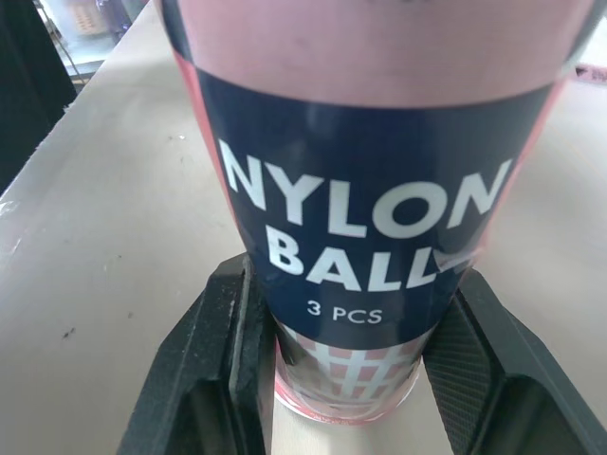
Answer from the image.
Along the camera's viewing axis, pixel (384, 345) is 62 mm out.
Pixel (87, 318) and pixel (182, 226) sit about 50 mm from each other.
Pixel (86, 336) lies at a distance from pixel (384, 345) of about 110 mm.
